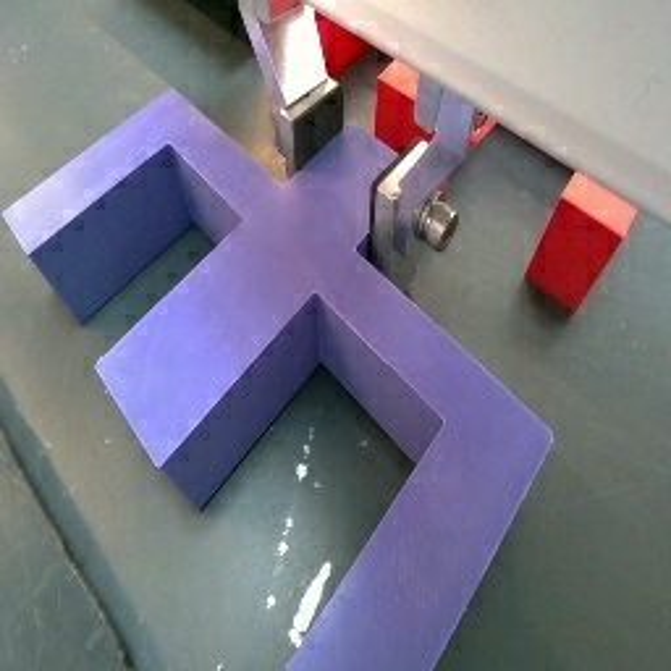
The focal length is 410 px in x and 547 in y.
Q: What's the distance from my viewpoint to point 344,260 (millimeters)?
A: I'd say 129 mm.
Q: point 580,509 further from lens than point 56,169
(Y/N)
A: N
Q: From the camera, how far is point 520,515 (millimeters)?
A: About 118 mm.
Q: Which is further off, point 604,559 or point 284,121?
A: My answer is point 284,121.
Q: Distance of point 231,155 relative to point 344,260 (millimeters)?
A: About 57 mm.
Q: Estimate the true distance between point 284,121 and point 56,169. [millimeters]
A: They're about 118 mm apart.
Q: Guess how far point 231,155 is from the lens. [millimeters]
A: Roughly 151 mm.
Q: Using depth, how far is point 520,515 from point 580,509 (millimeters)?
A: Straight line: 18 mm.
